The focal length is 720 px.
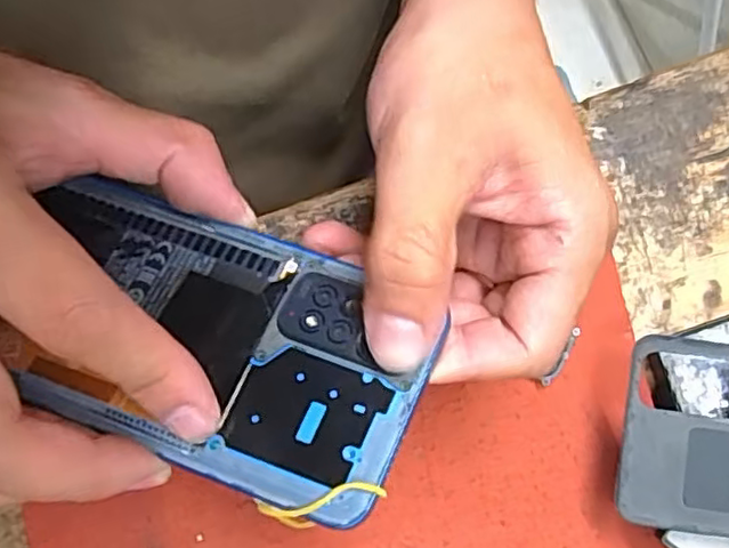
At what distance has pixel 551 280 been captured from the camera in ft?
0.67

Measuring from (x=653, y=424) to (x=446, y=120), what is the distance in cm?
14.5

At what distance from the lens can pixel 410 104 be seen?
19.5cm

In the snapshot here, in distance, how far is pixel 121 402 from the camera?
21.2 centimetres

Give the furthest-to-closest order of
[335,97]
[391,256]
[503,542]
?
1. [335,97]
2. [503,542]
3. [391,256]

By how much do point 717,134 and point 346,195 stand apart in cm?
16.9

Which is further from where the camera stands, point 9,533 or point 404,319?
point 9,533

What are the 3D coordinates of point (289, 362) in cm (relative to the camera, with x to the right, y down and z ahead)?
(-2.1, 2.6, 21.0)

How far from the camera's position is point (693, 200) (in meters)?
0.31

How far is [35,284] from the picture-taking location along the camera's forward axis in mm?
174

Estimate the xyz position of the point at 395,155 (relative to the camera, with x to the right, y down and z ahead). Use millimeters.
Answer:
(9, -30, 193)

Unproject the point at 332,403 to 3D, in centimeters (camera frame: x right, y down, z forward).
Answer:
(-0.8, 3.6, 20.3)

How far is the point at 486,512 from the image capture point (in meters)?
0.28

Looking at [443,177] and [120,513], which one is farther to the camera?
[120,513]

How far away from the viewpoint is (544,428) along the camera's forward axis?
0.29m

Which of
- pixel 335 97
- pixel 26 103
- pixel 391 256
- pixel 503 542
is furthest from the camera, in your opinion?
pixel 335 97

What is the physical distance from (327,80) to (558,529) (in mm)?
237

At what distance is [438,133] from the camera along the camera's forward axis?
0.19 meters

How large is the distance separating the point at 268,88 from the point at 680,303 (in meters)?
0.21

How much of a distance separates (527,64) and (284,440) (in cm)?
12.4

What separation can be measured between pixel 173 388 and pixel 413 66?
106 mm

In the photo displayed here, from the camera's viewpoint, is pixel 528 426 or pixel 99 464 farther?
pixel 528 426

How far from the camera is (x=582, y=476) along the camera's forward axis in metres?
0.28
